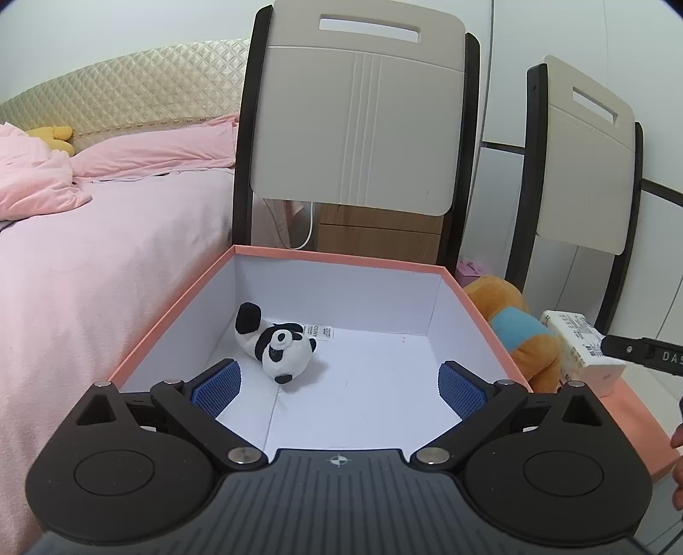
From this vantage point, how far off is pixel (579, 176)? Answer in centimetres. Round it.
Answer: about 42 centimeters
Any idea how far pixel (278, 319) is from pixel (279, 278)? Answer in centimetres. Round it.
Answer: about 7 centimeters
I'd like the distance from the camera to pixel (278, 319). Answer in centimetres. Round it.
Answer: about 47 centimeters
